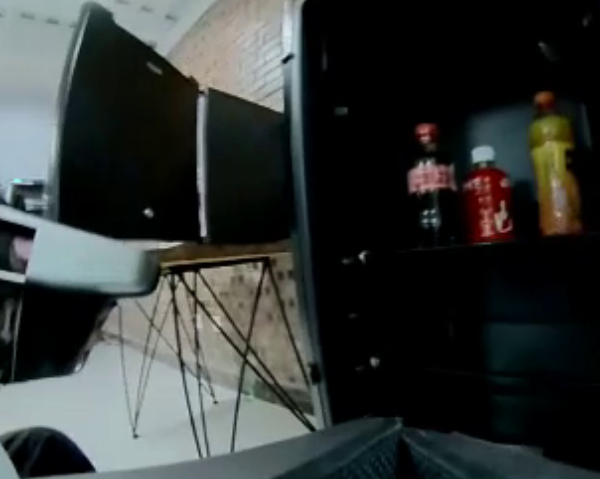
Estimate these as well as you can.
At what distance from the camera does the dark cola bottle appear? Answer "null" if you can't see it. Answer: ~339mm
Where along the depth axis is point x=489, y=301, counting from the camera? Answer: ~457mm
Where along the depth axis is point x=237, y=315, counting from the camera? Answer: ~1665mm
